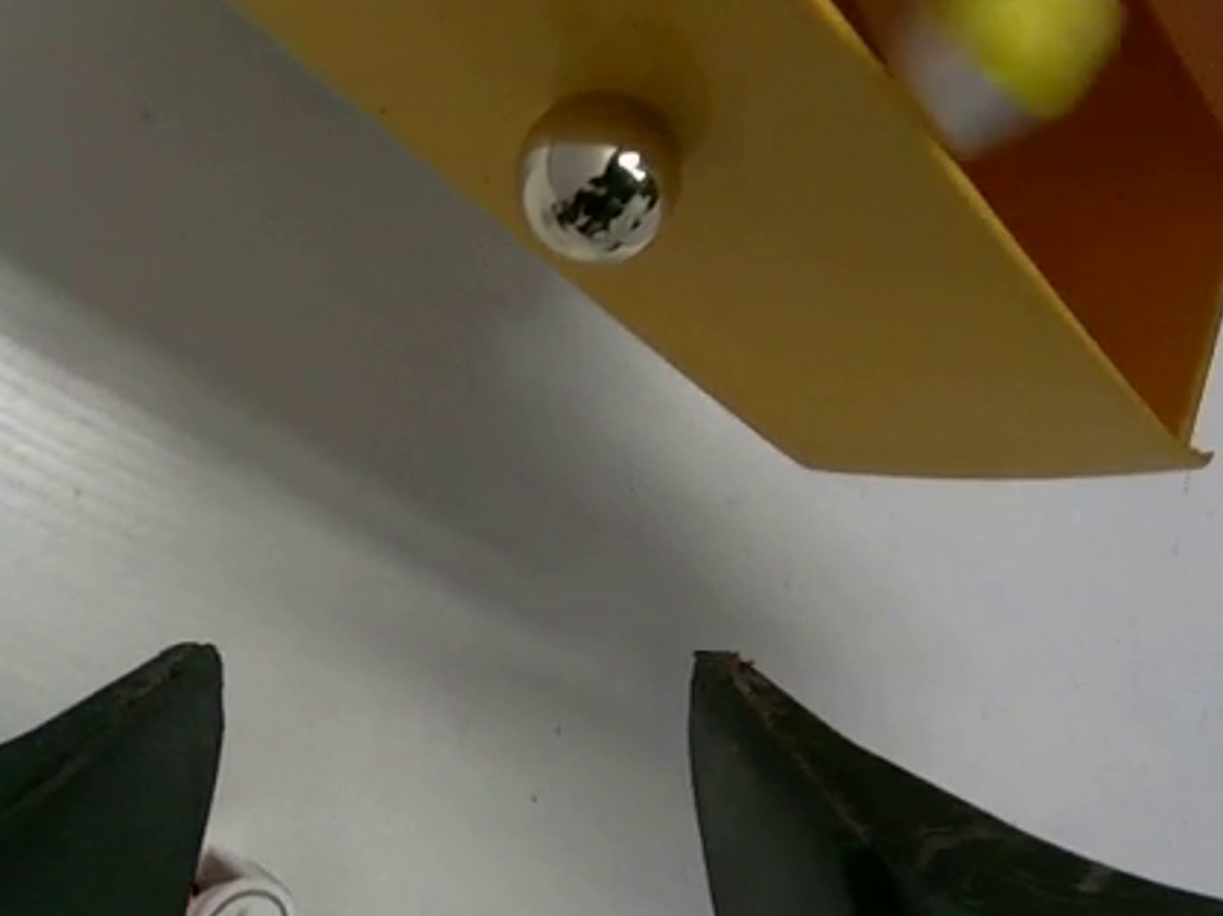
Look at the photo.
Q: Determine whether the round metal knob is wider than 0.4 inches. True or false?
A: true
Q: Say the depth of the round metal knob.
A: 6.0 inches
